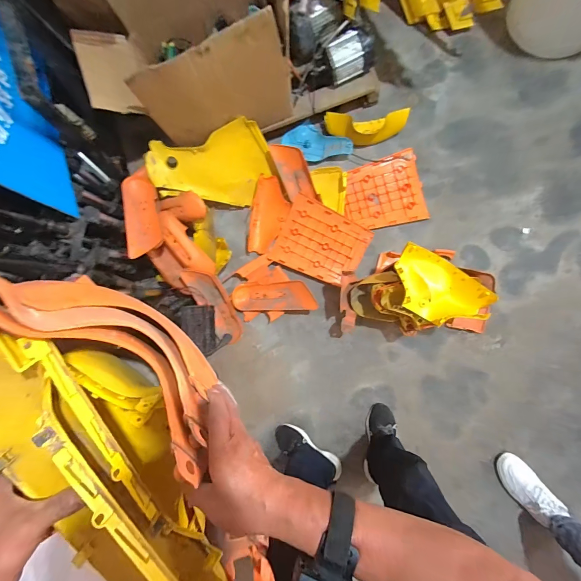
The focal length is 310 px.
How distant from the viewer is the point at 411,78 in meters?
1.153

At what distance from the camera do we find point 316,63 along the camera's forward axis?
1.083m

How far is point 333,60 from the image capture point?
1037 millimetres

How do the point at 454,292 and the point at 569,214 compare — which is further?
the point at 569,214

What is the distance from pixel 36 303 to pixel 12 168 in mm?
686

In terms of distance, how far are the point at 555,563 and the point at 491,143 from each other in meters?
1.473

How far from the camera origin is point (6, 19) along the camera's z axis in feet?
2.499

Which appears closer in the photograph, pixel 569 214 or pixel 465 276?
pixel 465 276

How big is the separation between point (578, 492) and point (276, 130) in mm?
1624

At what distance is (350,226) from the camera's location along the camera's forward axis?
1108 millimetres

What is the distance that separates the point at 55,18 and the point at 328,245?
3.442 ft

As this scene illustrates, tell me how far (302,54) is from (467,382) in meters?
1.302

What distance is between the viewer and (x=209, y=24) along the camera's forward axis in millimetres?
992

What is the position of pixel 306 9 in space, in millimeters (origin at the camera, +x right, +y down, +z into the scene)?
(52, -910, 989)

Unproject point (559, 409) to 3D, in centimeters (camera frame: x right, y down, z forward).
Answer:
(92.5, 41.0, 105.1)

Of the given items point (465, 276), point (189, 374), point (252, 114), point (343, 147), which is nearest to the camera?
point (189, 374)

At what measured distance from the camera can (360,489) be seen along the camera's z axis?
0.978 meters

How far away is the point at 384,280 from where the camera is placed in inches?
39.26

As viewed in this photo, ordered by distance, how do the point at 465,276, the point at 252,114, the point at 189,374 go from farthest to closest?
the point at 252,114
the point at 465,276
the point at 189,374

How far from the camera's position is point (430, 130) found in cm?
114.1

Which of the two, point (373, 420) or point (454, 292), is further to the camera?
point (373, 420)

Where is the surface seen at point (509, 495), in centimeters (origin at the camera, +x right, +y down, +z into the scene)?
(72.6, 68.1, 101.5)

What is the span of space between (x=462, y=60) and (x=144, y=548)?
1.563 metres
